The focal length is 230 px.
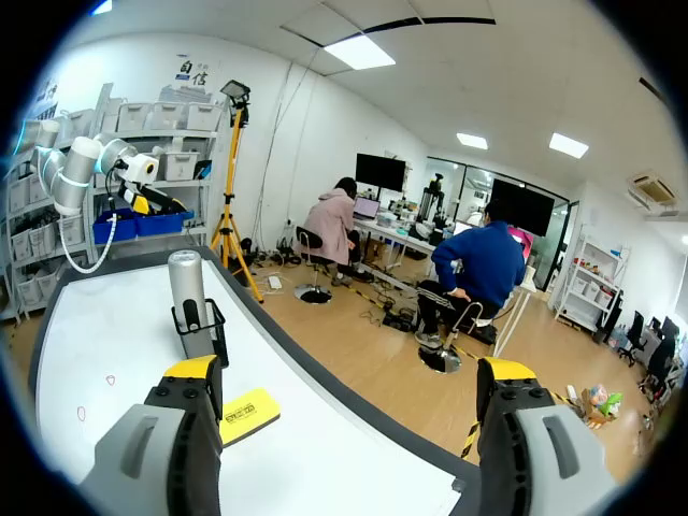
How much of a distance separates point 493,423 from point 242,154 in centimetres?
285.5

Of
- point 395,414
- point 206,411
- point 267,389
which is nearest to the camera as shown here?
point 206,411

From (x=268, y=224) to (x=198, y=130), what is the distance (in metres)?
1.592

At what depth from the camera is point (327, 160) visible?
3.160 meters

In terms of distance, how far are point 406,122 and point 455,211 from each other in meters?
2.531

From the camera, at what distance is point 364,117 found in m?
3.344

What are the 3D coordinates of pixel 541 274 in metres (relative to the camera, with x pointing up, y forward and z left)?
(-0.274, 3.999, -4.594)

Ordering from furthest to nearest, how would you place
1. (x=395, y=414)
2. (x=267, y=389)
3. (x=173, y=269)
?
1. (x=395, y=414)
2. (x=267, y=389)
3. (x=173, y=269)

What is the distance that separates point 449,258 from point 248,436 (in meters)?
1.241

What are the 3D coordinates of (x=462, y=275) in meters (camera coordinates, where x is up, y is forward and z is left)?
(-0.074, 1.228, -0.670)

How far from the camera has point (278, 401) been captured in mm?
284

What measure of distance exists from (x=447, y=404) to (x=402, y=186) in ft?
6.863

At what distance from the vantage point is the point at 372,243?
3138mm

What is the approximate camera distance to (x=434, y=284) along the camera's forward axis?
5.129 ft

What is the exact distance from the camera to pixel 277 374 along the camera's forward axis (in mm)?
334

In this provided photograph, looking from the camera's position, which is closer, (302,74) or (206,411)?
(206,411)

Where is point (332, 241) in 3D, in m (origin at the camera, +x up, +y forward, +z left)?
(0.180, 1.856, 0.140)

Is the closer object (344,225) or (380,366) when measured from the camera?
(380,366)

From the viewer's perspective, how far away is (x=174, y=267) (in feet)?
0.758

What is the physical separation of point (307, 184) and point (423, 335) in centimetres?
250.2

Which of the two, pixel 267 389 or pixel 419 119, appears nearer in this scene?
pixel 267 389

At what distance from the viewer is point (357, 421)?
27.7cm

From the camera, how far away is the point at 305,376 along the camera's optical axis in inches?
13.60
